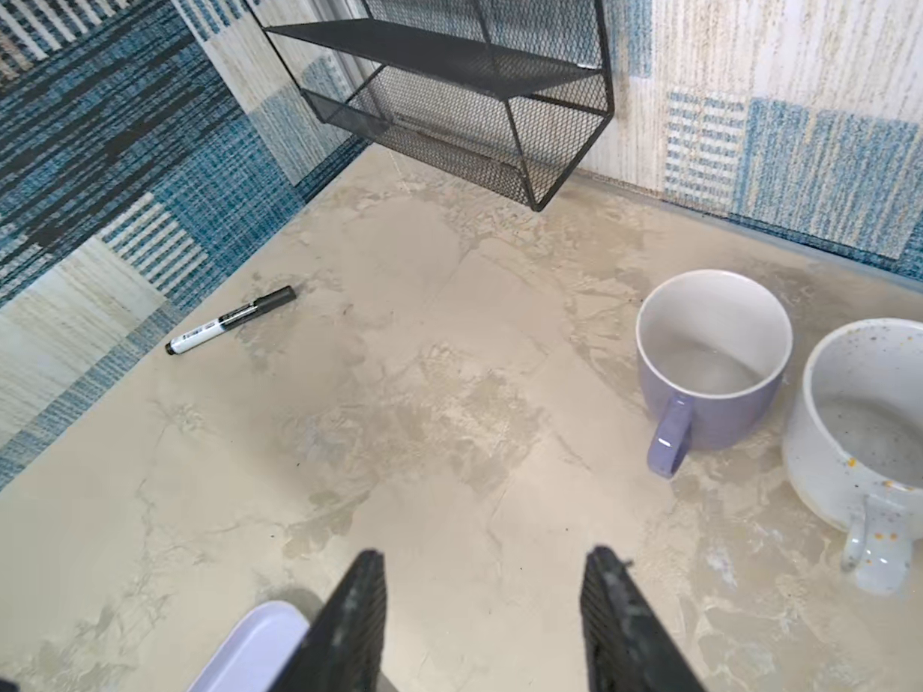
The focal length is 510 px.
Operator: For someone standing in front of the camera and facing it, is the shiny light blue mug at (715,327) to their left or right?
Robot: Left.
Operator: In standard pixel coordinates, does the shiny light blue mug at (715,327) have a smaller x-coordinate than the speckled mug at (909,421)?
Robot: Yes.
